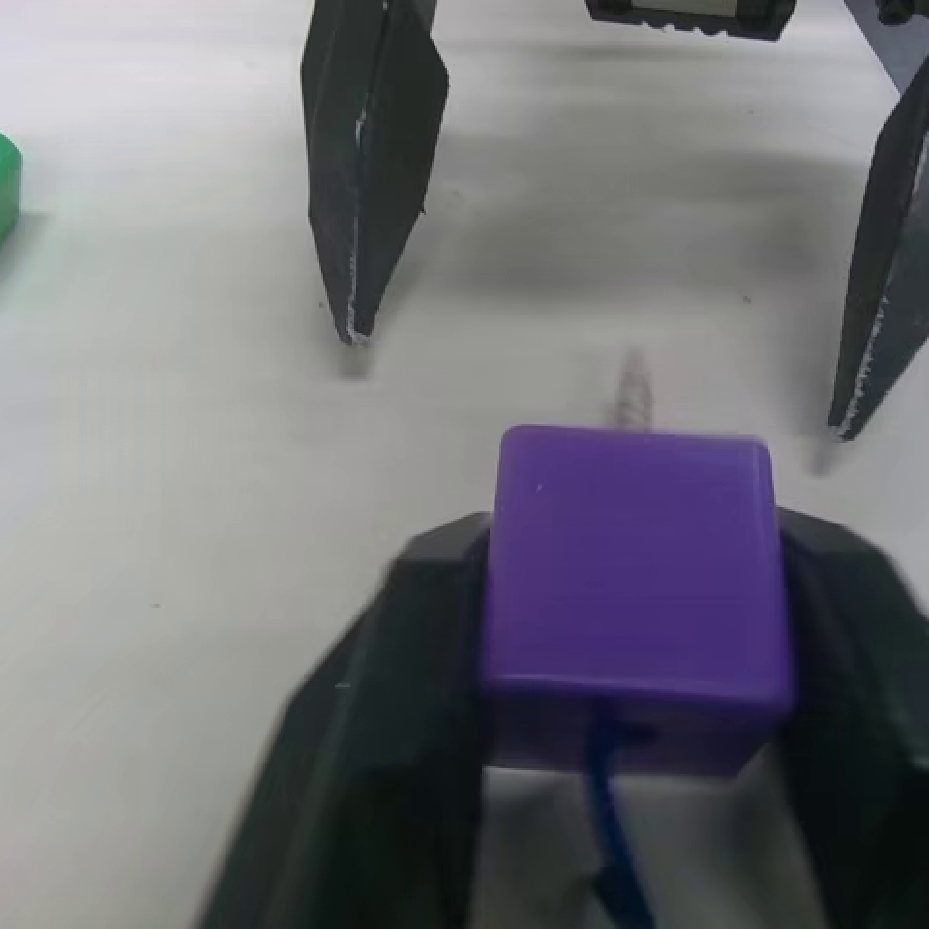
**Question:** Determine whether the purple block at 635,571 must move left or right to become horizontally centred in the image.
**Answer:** Left

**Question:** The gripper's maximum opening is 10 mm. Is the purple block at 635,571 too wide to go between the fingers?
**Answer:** Yes

